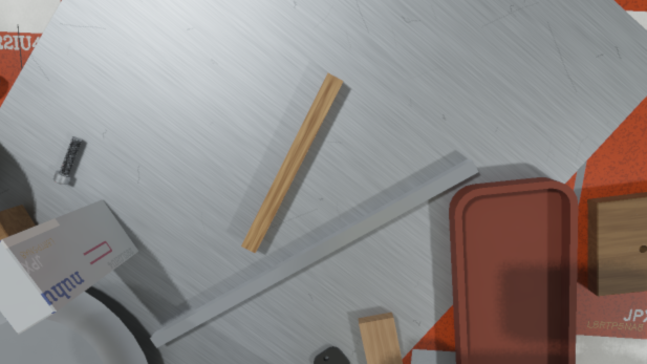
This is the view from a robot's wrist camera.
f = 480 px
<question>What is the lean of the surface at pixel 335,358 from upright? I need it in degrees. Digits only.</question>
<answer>90</answer>
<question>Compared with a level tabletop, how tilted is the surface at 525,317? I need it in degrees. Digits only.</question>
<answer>0</answer>
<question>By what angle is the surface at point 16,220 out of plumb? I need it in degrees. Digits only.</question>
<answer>0</answer>
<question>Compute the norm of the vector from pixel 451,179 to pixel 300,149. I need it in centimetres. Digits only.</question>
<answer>9</answer>
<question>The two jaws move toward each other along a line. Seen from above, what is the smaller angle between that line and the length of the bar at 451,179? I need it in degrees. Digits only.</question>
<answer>31</answer>
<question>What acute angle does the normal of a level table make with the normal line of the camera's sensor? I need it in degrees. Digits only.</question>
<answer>9</answer>
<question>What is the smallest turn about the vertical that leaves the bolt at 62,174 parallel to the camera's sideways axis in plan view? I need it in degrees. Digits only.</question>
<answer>62</answer>
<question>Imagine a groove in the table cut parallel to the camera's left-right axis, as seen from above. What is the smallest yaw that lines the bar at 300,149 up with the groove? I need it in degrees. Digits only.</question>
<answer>62</answer>
